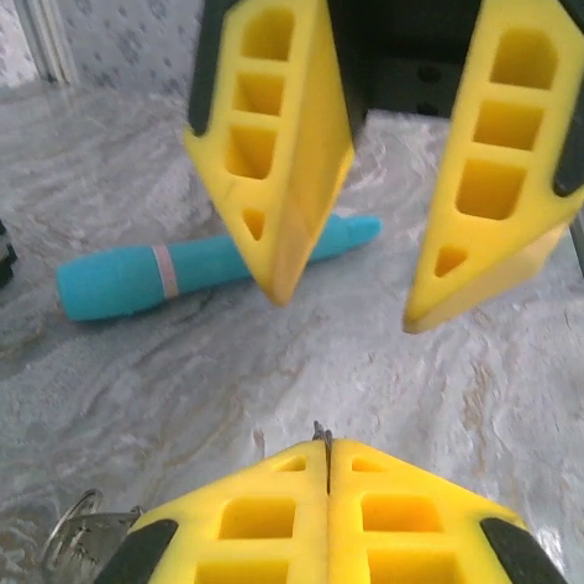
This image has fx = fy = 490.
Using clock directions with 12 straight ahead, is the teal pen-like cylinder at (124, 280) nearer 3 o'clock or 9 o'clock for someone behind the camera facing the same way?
9 o'clock
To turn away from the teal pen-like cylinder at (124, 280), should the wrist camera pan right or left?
Right
